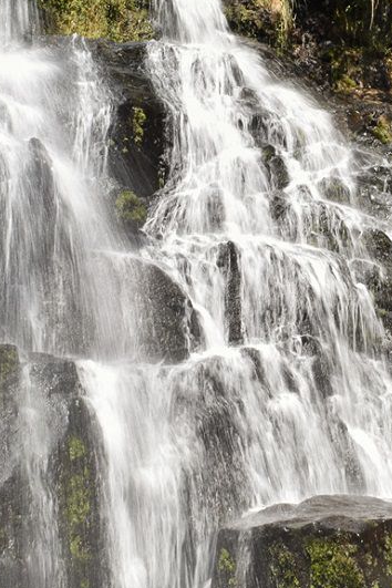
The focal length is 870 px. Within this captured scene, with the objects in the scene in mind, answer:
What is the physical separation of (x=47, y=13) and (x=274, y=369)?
30.4 ft

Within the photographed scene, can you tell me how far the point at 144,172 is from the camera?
12534 mm

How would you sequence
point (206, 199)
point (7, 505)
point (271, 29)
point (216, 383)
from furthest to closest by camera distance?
point (271, 29), point (206, 199), point (216, 383), point (7, 505)

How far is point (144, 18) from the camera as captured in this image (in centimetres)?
1684

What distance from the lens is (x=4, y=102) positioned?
12.2 metres

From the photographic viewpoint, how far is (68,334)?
9942 millimetres

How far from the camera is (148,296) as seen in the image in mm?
10327

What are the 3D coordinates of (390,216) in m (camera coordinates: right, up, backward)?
(2.84, 1.13, -12.55)

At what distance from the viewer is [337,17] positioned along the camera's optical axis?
739 inches

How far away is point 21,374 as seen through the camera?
8300 mm

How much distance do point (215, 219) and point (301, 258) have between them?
1526mm

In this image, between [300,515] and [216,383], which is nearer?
[300,515]

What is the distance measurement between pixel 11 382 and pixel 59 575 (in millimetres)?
1717

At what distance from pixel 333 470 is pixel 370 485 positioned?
17.4 inches

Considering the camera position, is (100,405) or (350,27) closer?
(100,405)

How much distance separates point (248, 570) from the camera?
7758 millimetres

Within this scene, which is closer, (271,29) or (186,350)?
(186,350)

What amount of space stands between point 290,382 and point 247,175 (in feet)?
13.5

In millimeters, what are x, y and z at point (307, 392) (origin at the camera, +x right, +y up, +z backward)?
(1277, -1115, -10043)

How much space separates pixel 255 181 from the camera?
1295 centimetres

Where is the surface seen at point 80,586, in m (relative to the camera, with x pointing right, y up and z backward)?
(-0.99, -2.53, -8.03)

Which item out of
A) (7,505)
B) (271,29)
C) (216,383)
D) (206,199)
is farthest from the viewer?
(271,29)

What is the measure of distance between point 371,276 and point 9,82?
5.94 m
